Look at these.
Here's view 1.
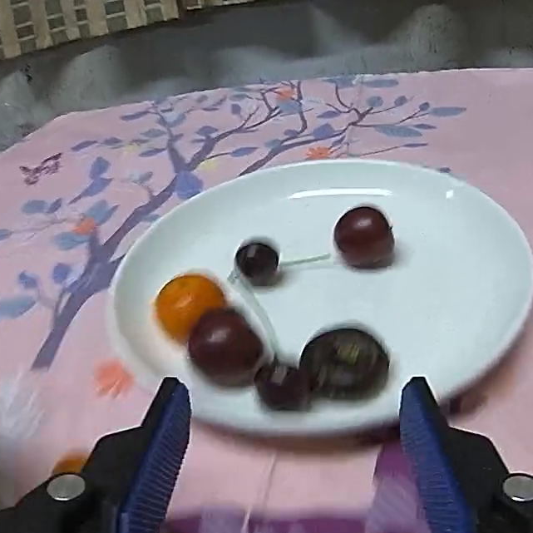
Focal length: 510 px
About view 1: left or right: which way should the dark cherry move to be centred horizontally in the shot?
Left.
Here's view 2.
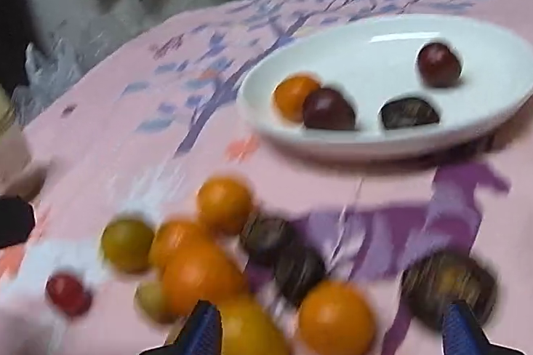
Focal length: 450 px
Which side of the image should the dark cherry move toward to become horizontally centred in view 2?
Left.
